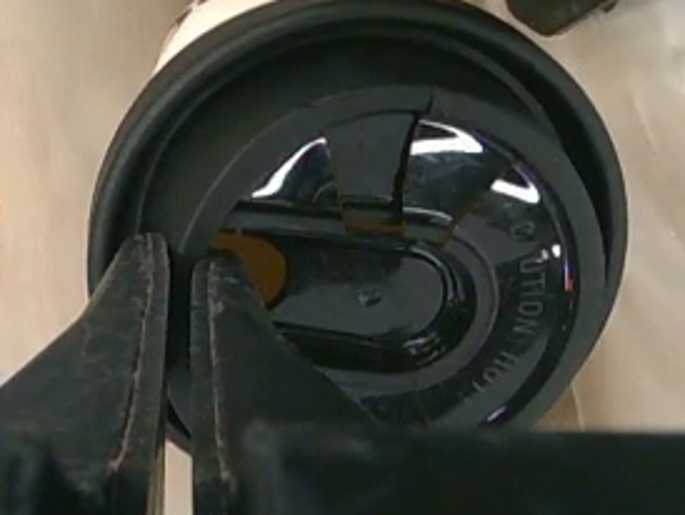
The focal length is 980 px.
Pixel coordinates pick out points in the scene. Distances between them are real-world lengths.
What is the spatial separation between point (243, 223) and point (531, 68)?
1.96 inches

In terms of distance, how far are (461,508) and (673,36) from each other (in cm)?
16.9

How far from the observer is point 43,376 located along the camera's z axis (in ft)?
0.29

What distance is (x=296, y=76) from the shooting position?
0.14 metres

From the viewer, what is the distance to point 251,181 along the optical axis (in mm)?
137

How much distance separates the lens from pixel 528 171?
5.85 inches

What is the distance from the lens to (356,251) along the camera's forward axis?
150 mm

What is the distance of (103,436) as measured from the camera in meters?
0.08

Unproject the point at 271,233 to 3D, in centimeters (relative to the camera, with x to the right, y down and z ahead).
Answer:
(-1.1, -0.4, 14.6)

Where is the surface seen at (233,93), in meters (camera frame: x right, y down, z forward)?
(-0.016, -0.024, 0.142)

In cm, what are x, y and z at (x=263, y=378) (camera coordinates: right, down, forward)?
(-0.8, 1.1, 9.2)

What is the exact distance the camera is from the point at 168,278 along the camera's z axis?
0.415ft

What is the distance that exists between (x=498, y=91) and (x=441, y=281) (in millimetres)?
30

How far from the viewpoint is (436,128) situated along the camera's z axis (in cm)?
14.3

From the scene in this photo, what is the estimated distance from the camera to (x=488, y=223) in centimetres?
15.1

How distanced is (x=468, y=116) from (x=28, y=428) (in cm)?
8.5
